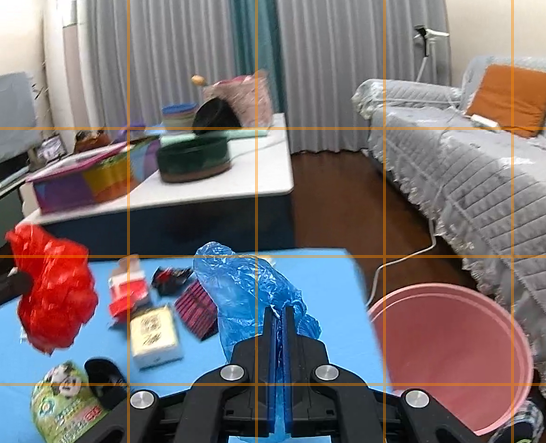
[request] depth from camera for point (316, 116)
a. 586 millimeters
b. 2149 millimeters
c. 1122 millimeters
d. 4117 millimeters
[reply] b
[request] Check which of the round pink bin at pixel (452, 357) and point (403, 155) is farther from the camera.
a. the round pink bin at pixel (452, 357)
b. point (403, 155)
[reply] b
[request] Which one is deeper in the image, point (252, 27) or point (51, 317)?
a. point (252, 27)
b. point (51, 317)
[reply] a
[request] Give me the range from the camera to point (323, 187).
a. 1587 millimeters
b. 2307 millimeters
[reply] a
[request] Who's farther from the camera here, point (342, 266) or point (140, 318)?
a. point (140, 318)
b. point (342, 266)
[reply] b
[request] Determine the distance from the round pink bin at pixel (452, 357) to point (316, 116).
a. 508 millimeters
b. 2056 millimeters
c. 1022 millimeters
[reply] b
